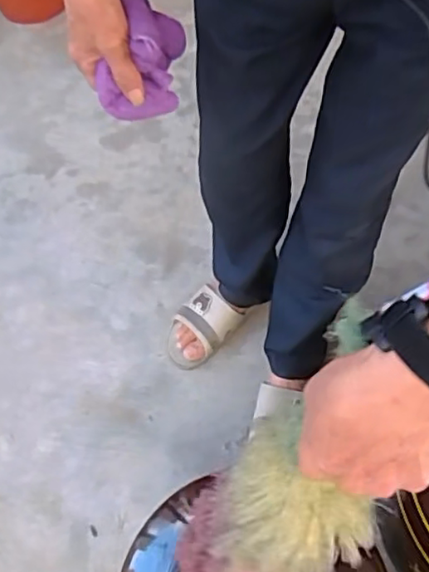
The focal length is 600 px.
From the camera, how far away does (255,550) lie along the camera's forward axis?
50.7 centimetres

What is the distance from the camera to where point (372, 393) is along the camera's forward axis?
1.100ft

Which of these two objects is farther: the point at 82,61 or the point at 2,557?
the point at 2,557

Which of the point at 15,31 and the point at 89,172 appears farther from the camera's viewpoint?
the point at 15,31

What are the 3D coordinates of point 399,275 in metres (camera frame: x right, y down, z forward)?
(0.369, -0.022, 1.187)

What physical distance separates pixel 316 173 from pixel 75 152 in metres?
0.771

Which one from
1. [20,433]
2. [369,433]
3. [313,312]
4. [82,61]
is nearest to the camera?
[369,433]

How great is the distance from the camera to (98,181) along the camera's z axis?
51.21 inches

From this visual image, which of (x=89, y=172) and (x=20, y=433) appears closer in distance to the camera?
(x=20, y=433)

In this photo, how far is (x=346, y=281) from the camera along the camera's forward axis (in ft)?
2.796

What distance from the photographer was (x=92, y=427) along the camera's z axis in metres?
1.019

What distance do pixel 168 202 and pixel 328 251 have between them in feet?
1.874

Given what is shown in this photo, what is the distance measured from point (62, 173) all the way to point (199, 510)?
91.5 centimetres

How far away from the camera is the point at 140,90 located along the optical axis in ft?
2.022

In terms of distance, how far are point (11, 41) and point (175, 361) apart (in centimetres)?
100.0

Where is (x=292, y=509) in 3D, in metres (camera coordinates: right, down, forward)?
(0.061, 0.175, 0.474)

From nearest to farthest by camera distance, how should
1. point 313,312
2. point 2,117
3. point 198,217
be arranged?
point 313,312
point 198,217
point 2,117

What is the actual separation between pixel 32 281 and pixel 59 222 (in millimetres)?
146

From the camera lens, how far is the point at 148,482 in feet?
3.241

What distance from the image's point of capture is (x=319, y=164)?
2.402ft

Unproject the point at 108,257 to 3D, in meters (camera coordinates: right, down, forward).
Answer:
(-0.213, -0.057, 1.200)

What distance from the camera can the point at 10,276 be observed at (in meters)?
1.190

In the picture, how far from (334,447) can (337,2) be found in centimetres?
39.9
